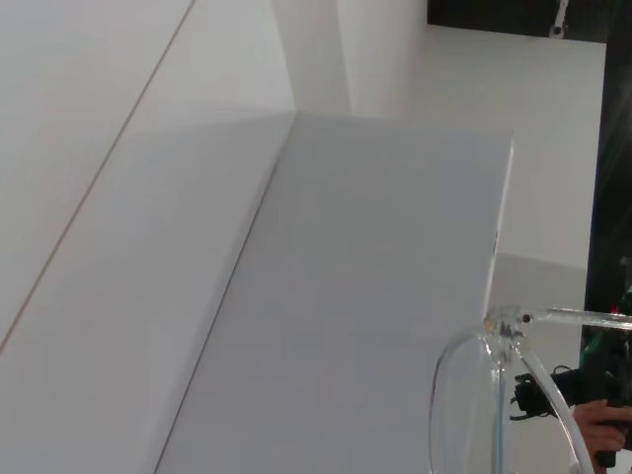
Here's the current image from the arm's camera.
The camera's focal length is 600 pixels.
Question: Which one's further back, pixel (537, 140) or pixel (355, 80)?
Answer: Pixel (537, 140).

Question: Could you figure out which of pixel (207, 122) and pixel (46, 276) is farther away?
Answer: Pixel (207, 122).

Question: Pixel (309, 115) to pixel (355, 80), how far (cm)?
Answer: 50.3 cm.

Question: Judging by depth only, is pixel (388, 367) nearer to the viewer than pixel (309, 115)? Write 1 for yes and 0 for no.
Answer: 1

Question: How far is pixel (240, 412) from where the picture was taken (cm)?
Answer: 80.9 cm.

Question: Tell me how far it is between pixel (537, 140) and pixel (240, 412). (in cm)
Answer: 161.9 cm.

